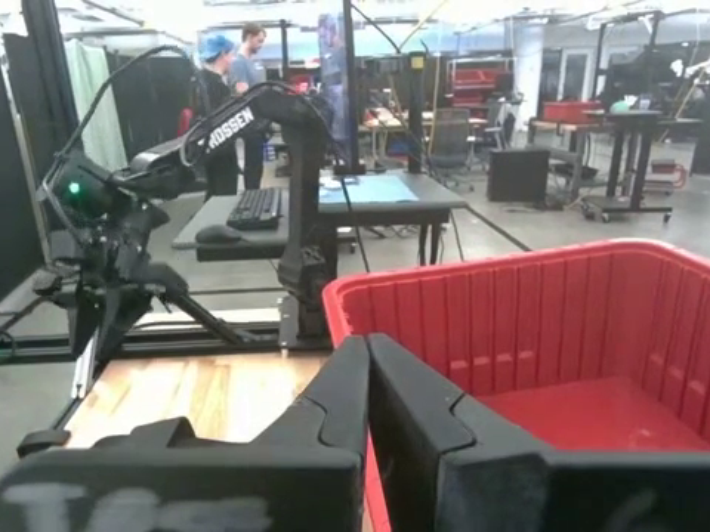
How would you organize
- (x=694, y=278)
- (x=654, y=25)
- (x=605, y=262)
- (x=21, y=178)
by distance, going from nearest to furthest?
1. (x=694, y=278)
2. (x=605, y=262)
3. (x=21, y=178)
4. (x=654, y=25)

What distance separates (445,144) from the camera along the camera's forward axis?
481.1cm

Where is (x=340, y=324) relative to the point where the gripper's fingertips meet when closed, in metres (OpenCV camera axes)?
(-0.018, 0.041, 0.385)

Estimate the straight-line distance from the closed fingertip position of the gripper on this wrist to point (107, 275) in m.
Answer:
0.51

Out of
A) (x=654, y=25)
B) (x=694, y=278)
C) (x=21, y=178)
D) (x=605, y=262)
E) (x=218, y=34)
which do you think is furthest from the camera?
(x=654, y=25)

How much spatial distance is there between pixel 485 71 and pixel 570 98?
0.87m

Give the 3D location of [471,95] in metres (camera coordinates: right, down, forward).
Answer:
(1.136, -1.688, 4.833)

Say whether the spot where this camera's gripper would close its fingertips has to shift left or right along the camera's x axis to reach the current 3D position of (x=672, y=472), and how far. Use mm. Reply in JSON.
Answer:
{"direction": "right", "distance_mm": 21}

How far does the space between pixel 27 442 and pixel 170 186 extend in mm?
387

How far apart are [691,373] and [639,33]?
5.09 m

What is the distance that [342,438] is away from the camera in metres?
0.06

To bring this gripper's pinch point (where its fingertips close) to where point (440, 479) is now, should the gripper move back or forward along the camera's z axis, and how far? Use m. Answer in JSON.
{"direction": "back", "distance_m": 0.049}

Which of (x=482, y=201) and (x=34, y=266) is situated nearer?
(x=34, y=266)

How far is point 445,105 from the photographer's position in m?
4.83

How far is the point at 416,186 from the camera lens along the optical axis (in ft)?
4.75

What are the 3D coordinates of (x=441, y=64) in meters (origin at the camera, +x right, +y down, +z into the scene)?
(0.813, -1.922, 4.636)

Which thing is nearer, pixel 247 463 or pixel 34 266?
pixel 247 463

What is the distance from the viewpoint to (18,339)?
81.1cm

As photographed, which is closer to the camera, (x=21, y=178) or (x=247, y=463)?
(x=247, y=463)

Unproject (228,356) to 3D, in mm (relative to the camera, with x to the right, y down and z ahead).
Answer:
(-220, 157, 816)

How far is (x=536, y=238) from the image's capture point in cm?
381.0

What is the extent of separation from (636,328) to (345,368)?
698 mm

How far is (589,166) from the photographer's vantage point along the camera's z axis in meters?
4.85

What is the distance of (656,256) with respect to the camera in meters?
0.63

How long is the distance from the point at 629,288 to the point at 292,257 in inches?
19.30

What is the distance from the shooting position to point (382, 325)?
2.040ft

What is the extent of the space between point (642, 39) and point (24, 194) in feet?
17.59
